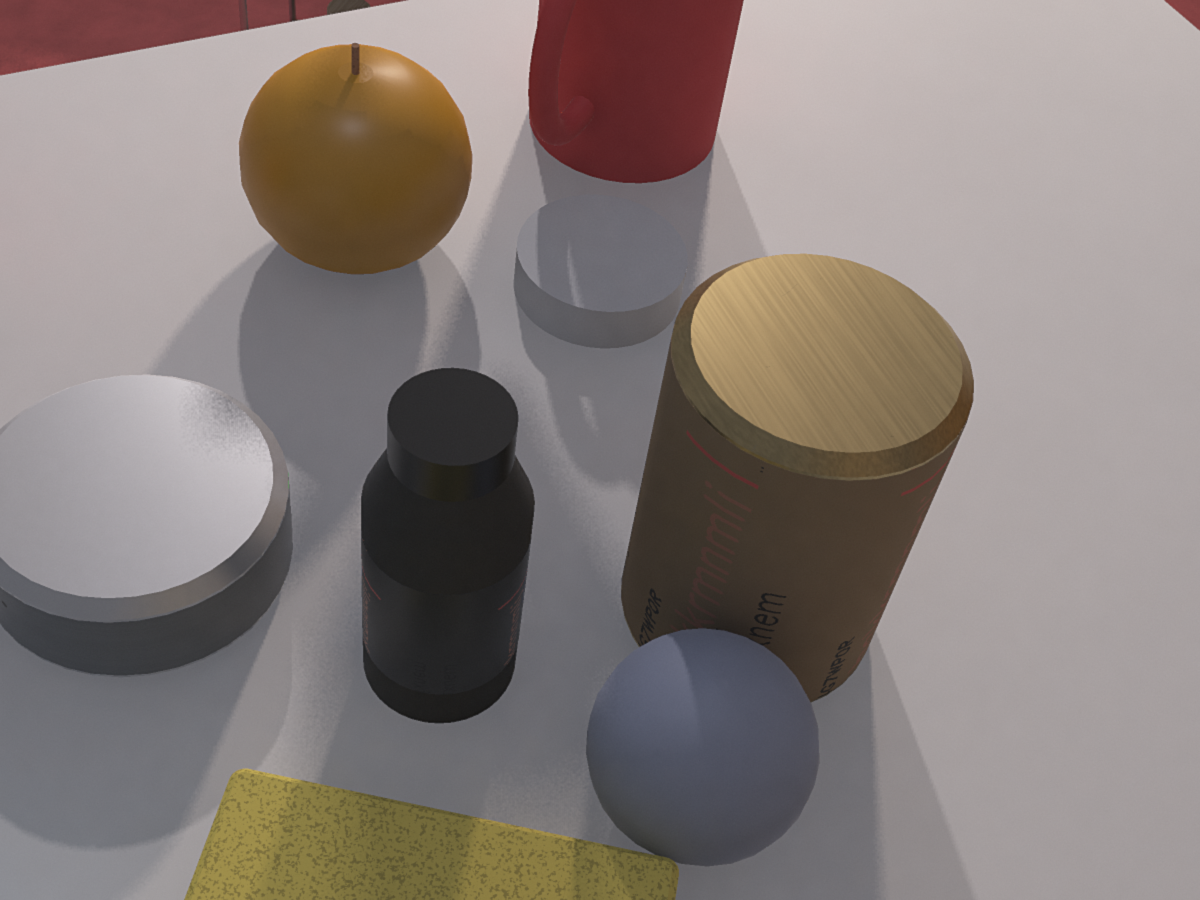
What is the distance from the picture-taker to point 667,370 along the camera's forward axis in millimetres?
374

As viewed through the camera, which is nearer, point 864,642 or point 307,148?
point 864,642

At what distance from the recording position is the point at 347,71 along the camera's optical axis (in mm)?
483

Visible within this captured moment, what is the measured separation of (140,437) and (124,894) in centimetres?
12.2

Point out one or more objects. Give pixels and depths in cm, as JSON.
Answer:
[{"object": "bottle", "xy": [445, 548], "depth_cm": 36.1}, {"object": "ball", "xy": [703, 747], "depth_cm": 35.9}]

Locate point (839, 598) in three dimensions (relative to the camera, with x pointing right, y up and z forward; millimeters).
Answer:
(60, -37, 388)

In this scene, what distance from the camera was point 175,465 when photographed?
1.376 feet

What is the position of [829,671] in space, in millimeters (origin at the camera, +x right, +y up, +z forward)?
(62, -60, 419)

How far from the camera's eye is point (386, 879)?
0.359m

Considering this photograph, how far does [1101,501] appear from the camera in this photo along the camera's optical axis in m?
0.495

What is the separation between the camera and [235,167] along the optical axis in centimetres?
55.4

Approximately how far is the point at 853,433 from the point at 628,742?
0.296 feet

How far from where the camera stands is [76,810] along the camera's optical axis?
38.9cm

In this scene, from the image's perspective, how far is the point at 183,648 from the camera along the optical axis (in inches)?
16.07

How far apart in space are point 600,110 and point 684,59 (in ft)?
0.117

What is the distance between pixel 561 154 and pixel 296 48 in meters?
0.119

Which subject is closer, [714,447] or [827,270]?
[714,447]

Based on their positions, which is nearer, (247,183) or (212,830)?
(212,830)
